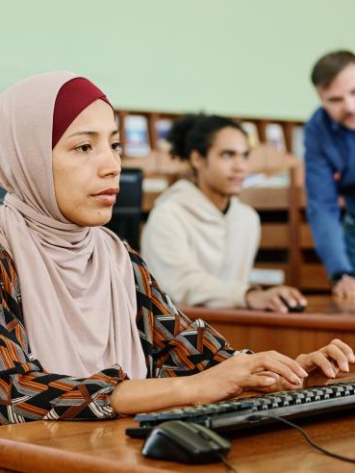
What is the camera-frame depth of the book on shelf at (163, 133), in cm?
720.7
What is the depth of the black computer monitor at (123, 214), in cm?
252.0
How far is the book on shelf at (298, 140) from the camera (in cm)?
812.5
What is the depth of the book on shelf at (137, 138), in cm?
714.5
